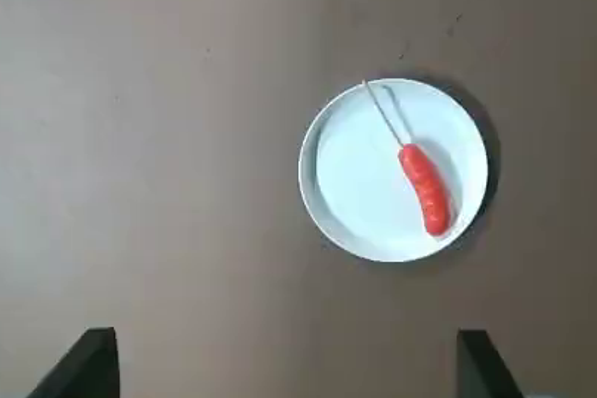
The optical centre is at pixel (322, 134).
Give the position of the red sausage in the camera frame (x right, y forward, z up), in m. 0.090, 0.545, -0.029
